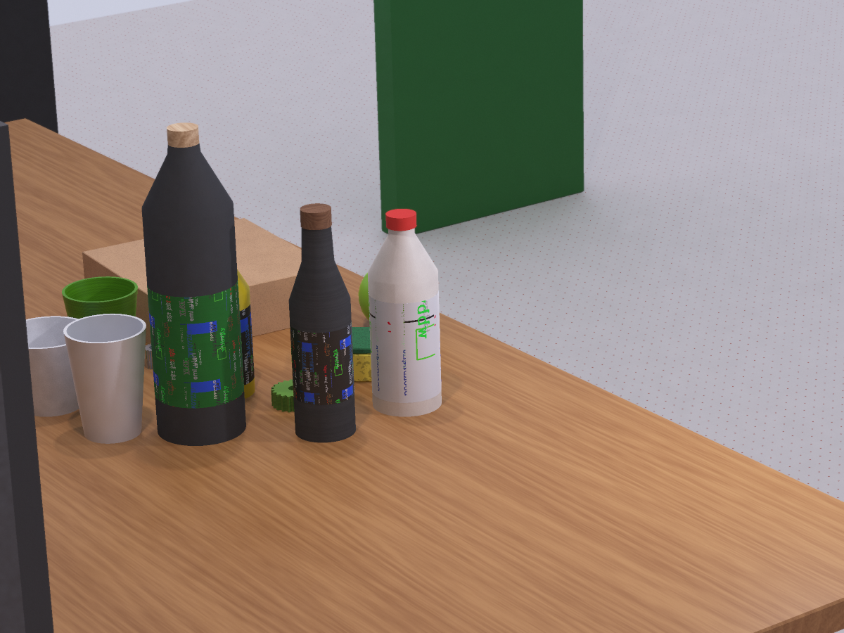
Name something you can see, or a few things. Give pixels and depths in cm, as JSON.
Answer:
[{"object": "cup", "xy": [108, 374], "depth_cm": 242.8}]

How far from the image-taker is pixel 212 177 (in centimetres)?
239.0

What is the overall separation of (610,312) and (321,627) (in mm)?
3041

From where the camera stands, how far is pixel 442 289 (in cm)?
523.8

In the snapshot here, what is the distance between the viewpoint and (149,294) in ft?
7.951

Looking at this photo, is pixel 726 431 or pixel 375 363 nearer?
pixel 375 363

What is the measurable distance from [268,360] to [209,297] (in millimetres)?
268

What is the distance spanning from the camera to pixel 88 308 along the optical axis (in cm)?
260.0

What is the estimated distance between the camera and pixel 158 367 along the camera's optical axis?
2.441 metres

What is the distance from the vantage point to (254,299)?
271.2 centimetres

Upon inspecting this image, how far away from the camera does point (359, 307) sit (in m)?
2.801

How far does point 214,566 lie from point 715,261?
3.268 m

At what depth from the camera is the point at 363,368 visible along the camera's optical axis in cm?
258.7

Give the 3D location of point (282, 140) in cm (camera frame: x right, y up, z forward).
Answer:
(-35.0, 44.2, 629.3)

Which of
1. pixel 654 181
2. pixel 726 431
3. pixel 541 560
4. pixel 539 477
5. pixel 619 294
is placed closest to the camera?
pixel 541 560

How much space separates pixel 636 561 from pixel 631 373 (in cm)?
259.3

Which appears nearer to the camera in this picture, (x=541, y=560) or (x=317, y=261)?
(x=541, y=560)

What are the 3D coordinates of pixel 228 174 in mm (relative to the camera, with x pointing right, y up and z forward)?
(-464, 341, 6034)
